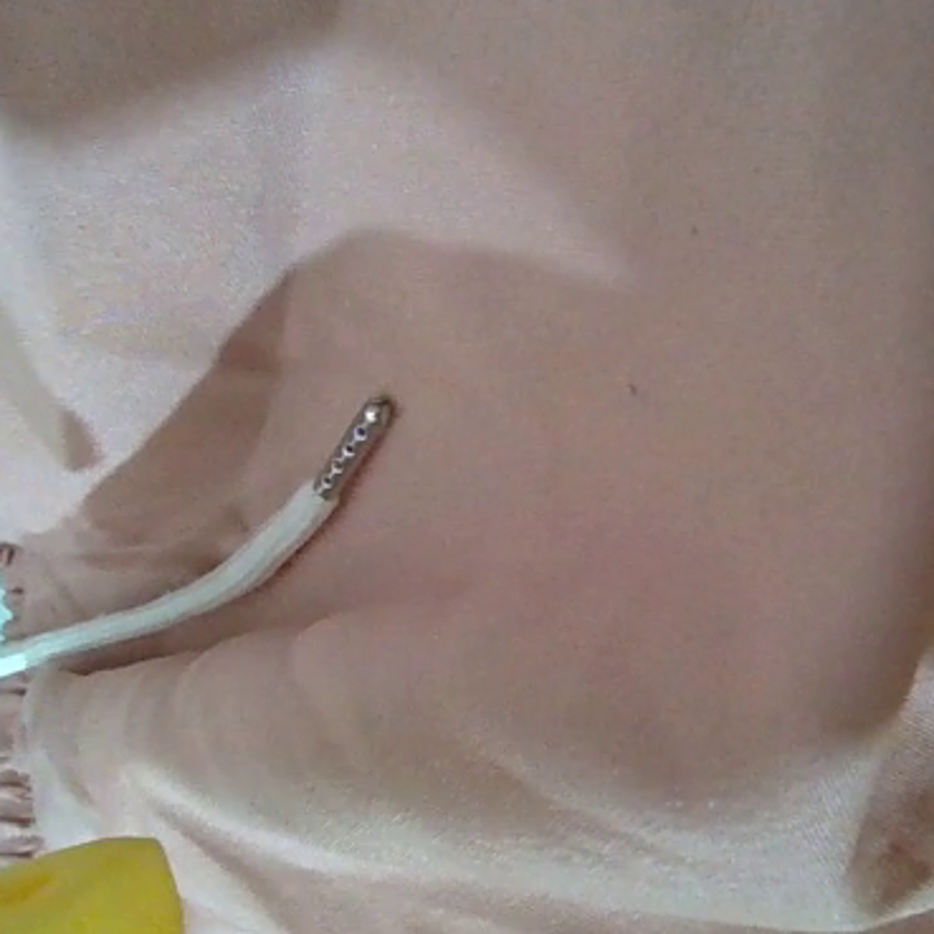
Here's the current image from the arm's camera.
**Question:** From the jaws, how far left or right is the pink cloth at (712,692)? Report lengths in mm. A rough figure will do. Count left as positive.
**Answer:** -7

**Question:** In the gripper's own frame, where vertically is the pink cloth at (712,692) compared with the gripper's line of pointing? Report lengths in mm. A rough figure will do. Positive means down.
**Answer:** -19

